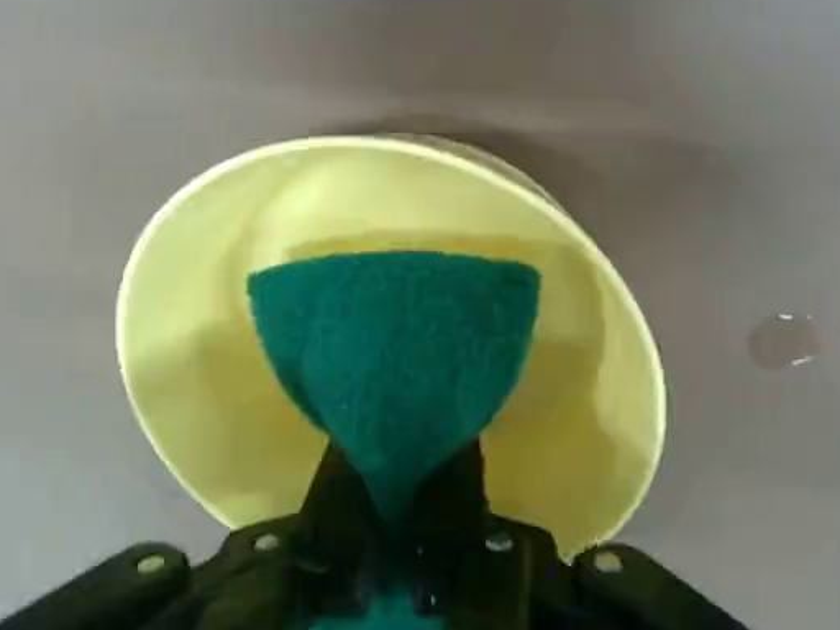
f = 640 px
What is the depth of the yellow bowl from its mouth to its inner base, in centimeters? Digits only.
4.5

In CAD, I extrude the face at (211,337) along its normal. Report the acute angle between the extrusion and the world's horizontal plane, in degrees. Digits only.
18

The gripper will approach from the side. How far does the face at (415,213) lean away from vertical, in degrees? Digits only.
85

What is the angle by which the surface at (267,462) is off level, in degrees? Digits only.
69

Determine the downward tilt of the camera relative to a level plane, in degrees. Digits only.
58

